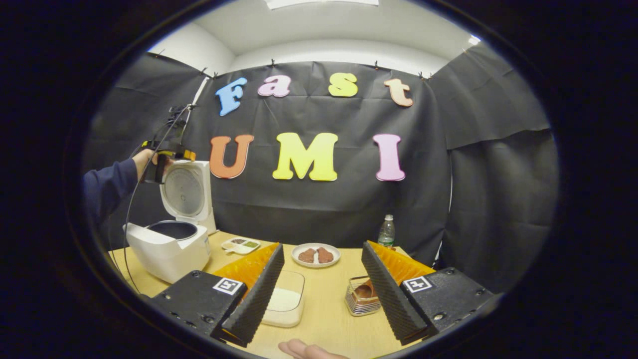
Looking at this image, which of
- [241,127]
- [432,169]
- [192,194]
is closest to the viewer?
[192,194]

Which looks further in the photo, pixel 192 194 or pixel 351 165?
pixel 351 165

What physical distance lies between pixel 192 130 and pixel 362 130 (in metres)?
1.125

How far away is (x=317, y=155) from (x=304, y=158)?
0.069 meters

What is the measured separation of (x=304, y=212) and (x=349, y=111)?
698 millimetres

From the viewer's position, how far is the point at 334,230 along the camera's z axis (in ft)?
2.639

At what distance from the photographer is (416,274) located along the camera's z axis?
0.247ft

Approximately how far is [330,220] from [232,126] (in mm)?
877

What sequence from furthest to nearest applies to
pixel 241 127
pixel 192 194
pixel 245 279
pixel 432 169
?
pixel 241 127
pixel 432 169
pixel 192 194
pixel 245 279

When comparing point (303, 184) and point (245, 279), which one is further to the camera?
point (303, 184)

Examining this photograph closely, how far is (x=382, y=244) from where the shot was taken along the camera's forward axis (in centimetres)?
51.0

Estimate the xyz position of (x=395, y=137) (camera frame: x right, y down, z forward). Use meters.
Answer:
(0.432, -0.292, 0.799)

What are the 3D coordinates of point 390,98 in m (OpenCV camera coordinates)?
(0.457, -0.610, 0.818)

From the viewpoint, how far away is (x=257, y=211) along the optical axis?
0.817 m

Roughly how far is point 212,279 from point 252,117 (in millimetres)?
1009

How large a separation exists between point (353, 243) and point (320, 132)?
0.716 m

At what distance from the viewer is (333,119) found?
0.846 m

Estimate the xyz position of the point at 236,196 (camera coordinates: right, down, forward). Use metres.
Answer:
(-0.473, 0.087, 0.817)

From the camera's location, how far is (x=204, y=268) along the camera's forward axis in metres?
0.341

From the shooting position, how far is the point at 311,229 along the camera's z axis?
0.807 meters

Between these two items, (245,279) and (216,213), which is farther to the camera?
(216,213)

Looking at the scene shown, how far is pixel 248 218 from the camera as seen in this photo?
0.813 meters

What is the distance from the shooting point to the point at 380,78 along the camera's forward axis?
2.727ft
